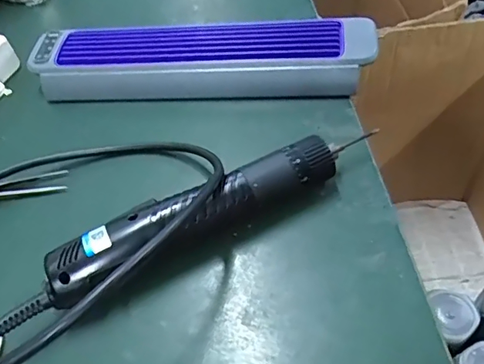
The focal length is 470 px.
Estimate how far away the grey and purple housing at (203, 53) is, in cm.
40.9
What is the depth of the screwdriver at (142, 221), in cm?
31.0
